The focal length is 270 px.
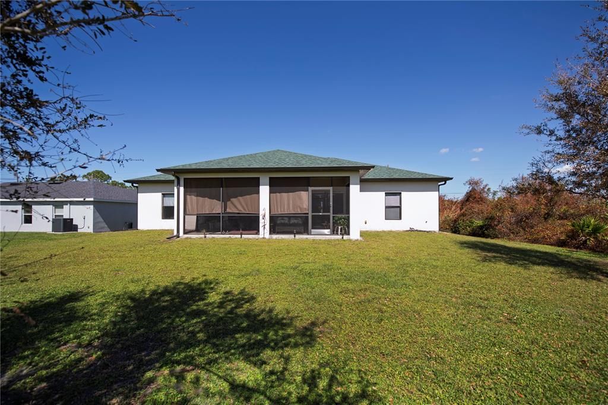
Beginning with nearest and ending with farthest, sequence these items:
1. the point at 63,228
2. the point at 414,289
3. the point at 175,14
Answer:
the point at 175,14
the point at 414,289
the point at 63,228

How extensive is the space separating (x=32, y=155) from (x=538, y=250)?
44.8 feet

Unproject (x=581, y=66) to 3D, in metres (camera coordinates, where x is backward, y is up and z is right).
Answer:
(-6.36, 3.26, 6.64)

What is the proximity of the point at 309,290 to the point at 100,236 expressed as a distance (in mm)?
14014

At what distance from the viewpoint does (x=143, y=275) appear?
6031mm

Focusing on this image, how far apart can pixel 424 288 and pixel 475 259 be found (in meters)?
3.90

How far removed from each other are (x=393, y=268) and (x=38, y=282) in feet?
25.6

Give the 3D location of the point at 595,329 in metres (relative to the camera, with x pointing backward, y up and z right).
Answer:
(-3.62, -1.73, 3.97)

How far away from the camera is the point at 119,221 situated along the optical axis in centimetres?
1936

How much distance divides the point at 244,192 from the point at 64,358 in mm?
9581

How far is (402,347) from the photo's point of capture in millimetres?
3096

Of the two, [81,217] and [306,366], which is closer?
[306,366]

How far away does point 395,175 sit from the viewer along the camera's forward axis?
1545 cm

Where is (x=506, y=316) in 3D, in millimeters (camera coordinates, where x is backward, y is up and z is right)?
(-4004, -1711, 3043)

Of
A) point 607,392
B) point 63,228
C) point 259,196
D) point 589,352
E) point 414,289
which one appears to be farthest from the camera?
point 63,228

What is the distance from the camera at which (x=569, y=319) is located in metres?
3.92

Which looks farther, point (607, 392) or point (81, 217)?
point (81, 217)

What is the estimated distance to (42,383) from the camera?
2461 mm

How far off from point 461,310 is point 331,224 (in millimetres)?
7862

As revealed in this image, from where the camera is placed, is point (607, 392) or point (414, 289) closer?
point (607, 392)

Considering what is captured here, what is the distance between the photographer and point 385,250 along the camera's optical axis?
29.8ft

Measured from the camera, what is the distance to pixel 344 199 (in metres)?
12.9

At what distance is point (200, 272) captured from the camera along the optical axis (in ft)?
20.8
